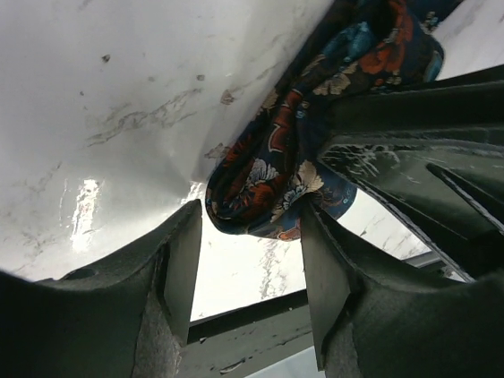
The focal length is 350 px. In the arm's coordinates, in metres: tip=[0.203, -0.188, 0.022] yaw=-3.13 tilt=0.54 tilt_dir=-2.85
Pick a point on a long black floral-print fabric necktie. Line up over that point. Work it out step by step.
Long black floral-print fabric necktie: at (372, 44)
Where the gripper would land: (250, 208)
Error right in the picture ≈ 0.048 m
Error up in the picture ≈ 0.062 m
Picture right, in the arm's axes = (cos(yaw), sin(yaw)) = (cos(-3.13), sin(-3.13)) = (-1.000, -0.012)
Picture up, in the arm's axes = (-sin(yaw), cos(yaw)) = (0.012, -1.000)
Move = error right * picture right + error up * picture up = 0.048 * (-1.000, -0.012) + 0.062 * (0.012, -1.000) = (-0.047, -0.063) m
Goal = tip + move = (0.203, -0.188) + (-0.047, -0.063) = (0.156, -0.251) m
Length of the move = sqrt((-0.047)^2 + (-0.063)^2) = 0.079 m
Already lined up (within 0.02 m)? 0.079 >= 0.02, so no
